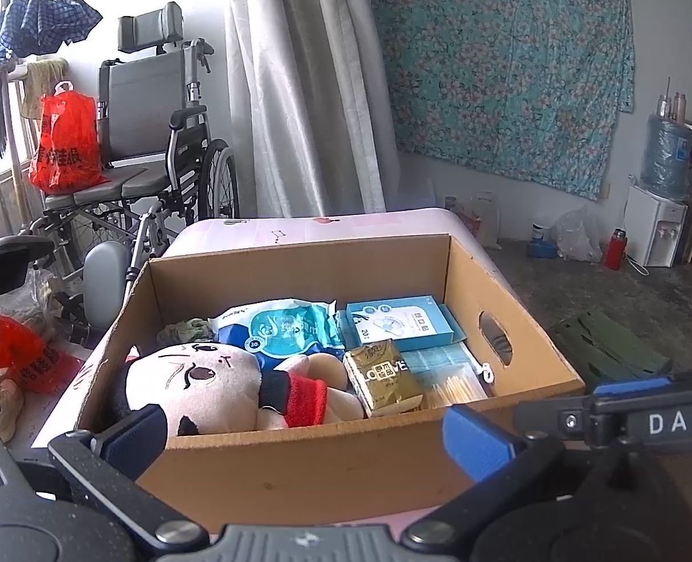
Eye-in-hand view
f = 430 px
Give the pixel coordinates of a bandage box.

(402,321)

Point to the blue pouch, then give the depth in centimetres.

(284,327), 49 cm

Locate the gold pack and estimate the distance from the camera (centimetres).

(382,378), 42 cm

